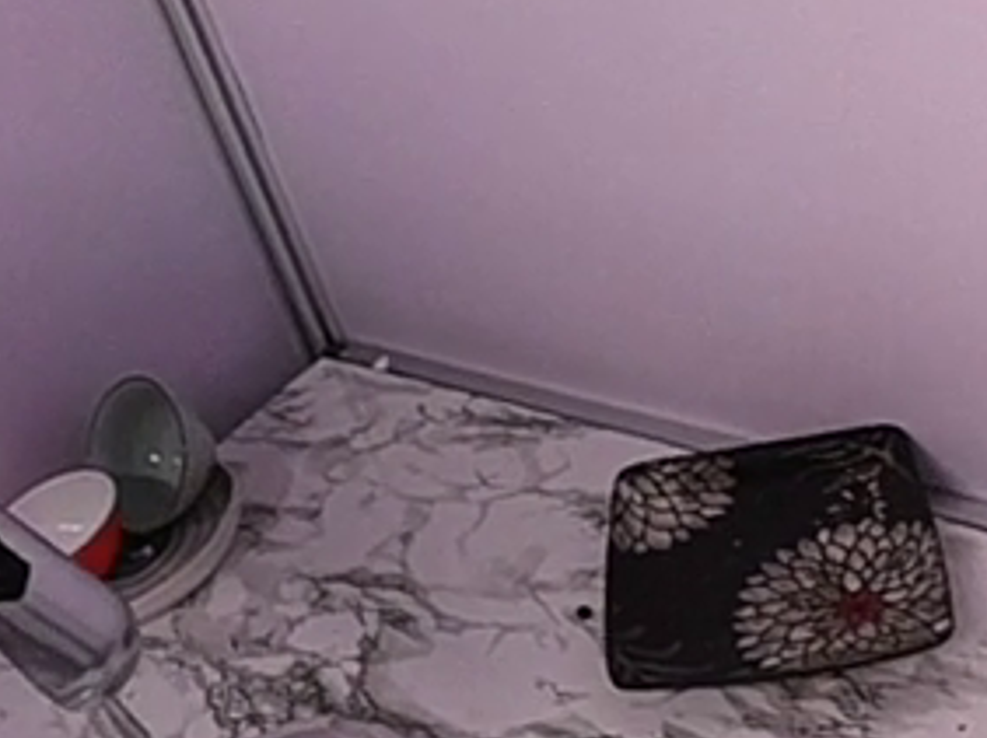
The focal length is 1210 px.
Any idea how wide the dark floral plate is? Measure in mm.
Answer:
197 mm
What's the distance to the dark floral plate from the camera position? Measure in mm.
Answer:
687 mm
